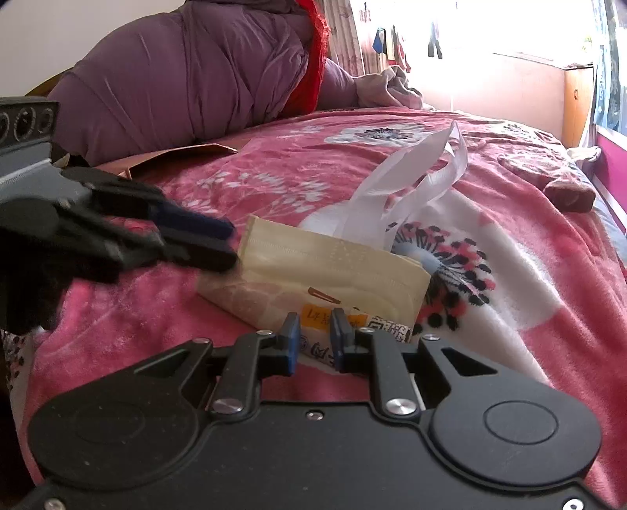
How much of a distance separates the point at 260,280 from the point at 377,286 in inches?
2.99

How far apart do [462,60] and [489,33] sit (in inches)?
20.50

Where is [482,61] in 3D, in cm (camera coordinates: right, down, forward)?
(182.8, -208.9, 228.7)

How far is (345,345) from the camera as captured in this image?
0.333 ft

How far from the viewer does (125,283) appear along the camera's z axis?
0.223m

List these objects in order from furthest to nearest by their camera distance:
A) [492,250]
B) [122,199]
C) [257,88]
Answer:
[257,88] → [492,250] → [122,199]

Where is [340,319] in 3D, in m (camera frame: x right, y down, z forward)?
(0.011, 0.029, 0.123)

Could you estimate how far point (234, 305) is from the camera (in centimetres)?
18.6

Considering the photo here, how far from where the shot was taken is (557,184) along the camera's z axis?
0.789 feet

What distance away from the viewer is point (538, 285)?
15.2cm

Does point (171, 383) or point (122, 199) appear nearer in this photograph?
point (171, 383)

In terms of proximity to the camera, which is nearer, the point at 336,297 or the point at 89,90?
the point at 336,297

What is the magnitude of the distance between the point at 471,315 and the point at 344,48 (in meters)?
2.442

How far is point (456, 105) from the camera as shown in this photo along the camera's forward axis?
268.7cm

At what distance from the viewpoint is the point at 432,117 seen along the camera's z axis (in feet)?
2.429

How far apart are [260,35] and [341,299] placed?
787mm

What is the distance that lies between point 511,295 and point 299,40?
0.852m

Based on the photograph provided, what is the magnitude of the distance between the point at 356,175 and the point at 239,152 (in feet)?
0.871

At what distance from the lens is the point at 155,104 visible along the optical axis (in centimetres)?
56.3

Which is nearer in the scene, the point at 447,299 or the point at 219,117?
the point at 447,299

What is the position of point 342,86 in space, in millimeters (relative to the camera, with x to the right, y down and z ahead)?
(97, -588, 911)

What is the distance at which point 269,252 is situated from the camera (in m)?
0.200

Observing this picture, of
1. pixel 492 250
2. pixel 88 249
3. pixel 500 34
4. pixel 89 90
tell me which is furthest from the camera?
pixel 500 34
